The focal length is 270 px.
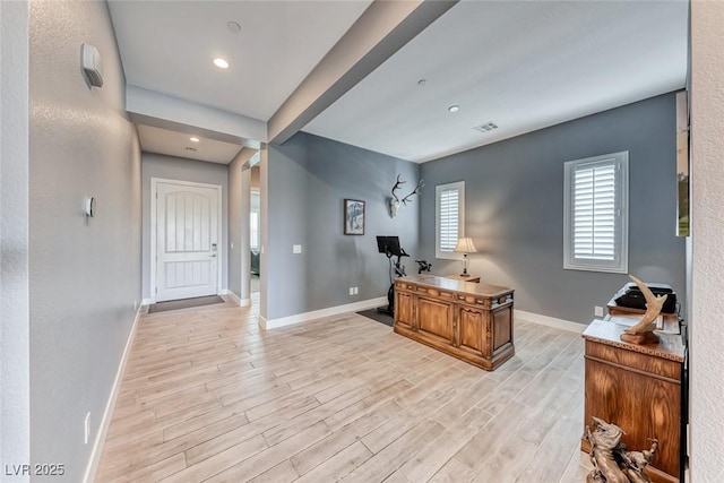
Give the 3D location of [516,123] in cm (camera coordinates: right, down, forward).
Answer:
(212, -161, 376)

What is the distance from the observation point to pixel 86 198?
144 cm

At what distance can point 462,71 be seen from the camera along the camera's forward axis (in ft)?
8.44

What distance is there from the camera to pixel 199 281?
18.0ft

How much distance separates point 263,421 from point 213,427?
1.05 ft

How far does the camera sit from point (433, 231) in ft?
18.1

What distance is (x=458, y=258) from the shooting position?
16.6ft

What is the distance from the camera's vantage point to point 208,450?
5.39 ft

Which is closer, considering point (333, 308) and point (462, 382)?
point (462, 382)

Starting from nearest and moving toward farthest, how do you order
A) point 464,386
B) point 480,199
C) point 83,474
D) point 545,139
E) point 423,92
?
point 83,474, point 464,386, point 423,92, point 545,139, point 480,199

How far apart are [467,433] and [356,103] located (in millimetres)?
3321

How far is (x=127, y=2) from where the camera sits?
1.84 metres

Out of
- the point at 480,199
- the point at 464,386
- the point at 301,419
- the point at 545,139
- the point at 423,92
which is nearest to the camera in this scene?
the point at 301,419

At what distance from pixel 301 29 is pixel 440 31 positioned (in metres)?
1.05

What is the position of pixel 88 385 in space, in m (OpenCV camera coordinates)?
(-1.43, 0.75, 1.44)

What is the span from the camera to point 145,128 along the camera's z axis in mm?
3814

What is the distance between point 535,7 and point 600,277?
316cm

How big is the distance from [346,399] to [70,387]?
161cm

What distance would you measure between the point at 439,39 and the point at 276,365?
3199 mm

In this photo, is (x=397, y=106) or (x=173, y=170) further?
(x=173, y=170)

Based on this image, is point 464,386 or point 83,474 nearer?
point 83,474

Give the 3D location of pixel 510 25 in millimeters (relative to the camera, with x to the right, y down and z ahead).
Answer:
(1088, -1580, 2008)

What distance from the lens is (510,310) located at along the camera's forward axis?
9.37ft
